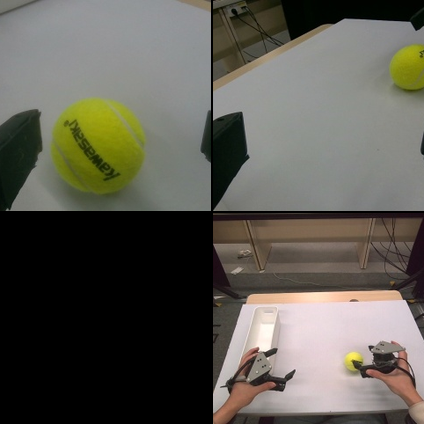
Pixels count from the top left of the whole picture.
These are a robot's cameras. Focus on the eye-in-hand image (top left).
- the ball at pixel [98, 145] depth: 10.9 centimeters
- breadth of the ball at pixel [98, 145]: 6.0 centimeters
